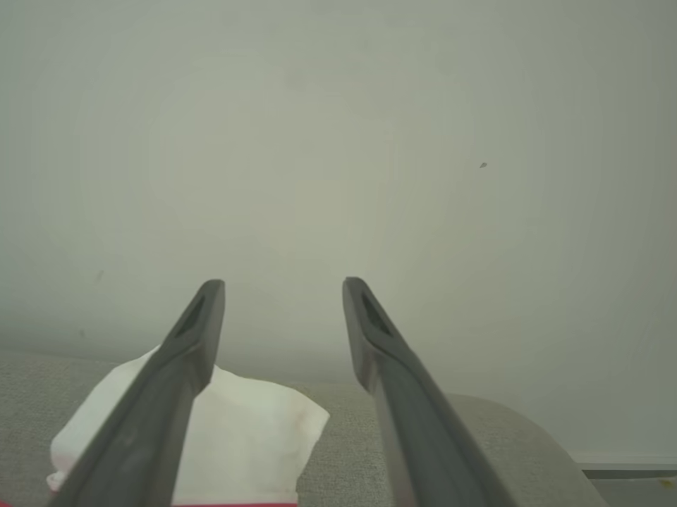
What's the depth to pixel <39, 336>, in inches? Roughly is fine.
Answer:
The depth is 15 in.
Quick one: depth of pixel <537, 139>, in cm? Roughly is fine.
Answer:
Around 38 cm.
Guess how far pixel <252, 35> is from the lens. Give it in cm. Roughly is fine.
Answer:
31 cm.
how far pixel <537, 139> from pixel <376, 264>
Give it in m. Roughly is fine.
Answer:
It's about 0.20 m.
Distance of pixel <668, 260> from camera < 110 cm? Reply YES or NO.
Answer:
YES.
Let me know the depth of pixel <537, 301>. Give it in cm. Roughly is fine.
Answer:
Approximately 46 cm.
